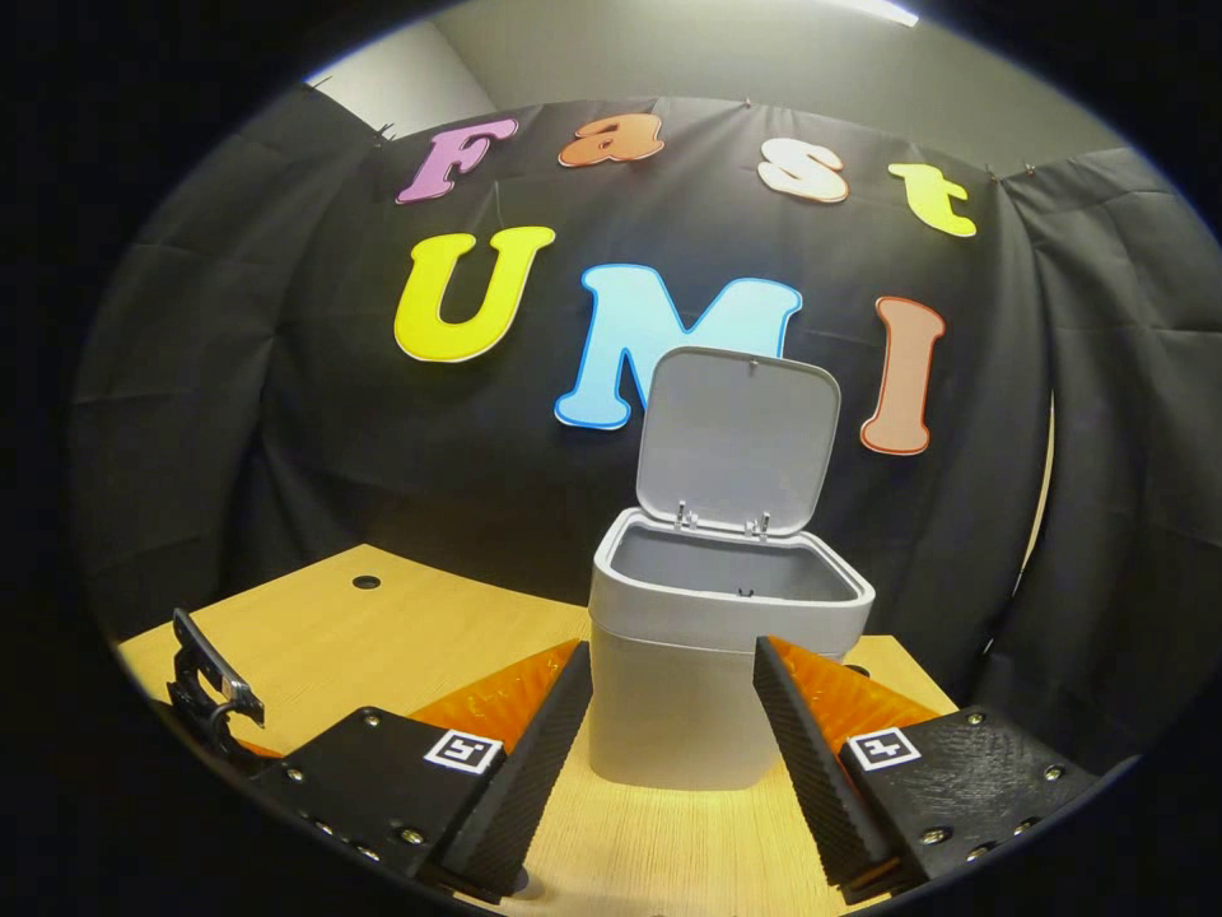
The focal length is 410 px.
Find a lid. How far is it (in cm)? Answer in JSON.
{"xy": [738, 428], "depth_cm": 38.0}
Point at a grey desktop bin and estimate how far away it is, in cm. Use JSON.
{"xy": [716, 575], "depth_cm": 41.0}
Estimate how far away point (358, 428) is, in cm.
60.8
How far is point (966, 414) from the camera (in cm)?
58.1
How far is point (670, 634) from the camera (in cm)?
23.7
